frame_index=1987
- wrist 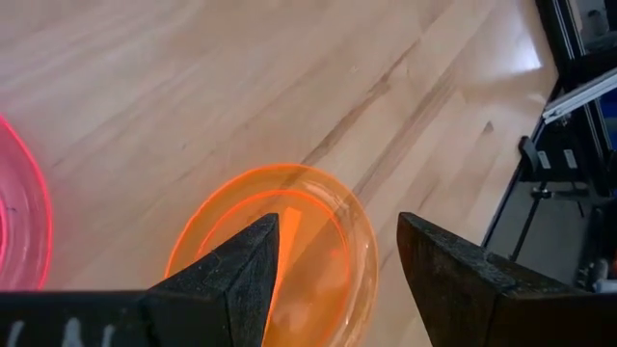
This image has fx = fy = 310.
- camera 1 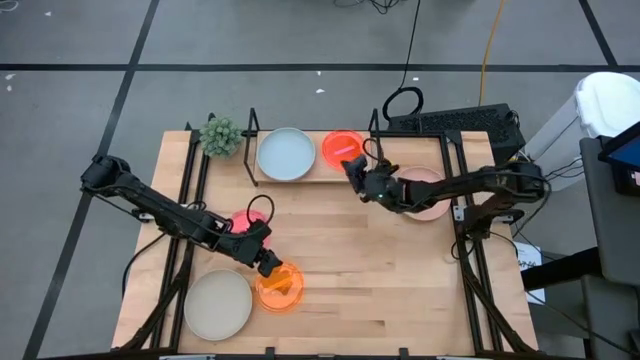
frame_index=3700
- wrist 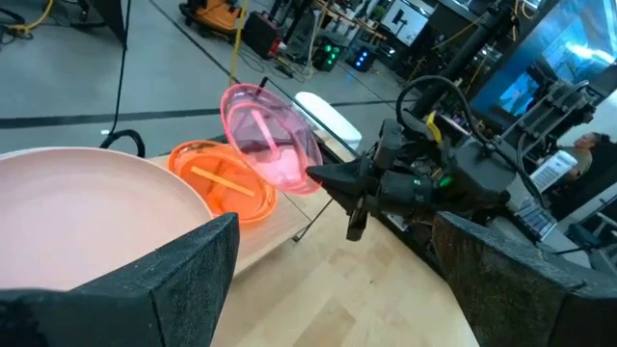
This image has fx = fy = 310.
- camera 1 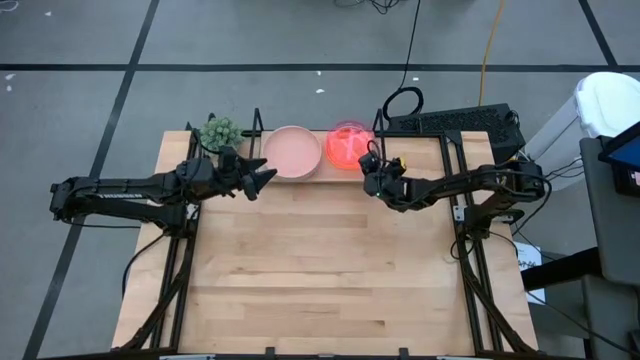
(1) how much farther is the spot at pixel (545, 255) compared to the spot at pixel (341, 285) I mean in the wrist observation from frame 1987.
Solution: 2260 millimeters.
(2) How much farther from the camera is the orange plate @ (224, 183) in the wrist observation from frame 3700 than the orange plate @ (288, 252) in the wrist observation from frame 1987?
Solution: 227 millimeters.
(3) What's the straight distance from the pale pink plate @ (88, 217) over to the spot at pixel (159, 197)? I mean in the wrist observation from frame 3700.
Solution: 64 millimeters.
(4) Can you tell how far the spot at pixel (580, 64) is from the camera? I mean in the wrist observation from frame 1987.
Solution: 504 millimeters.
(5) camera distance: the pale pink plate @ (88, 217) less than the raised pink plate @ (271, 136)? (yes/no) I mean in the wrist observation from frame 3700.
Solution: Yes.
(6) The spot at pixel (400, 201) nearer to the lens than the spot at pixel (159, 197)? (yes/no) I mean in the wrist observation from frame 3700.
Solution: No.
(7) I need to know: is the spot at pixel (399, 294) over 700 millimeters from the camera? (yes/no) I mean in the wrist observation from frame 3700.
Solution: No.
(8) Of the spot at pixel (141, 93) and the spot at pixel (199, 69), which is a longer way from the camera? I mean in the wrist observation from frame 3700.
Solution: The spot at pixel (199, 69).
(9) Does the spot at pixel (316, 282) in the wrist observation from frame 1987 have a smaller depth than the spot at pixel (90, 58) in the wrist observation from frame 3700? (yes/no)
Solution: Yes.
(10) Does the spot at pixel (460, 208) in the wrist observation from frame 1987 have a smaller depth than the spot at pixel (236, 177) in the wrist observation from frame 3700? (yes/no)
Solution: Yes.
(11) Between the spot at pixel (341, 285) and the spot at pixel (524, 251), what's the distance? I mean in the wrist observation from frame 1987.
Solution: 2621 millimeters.
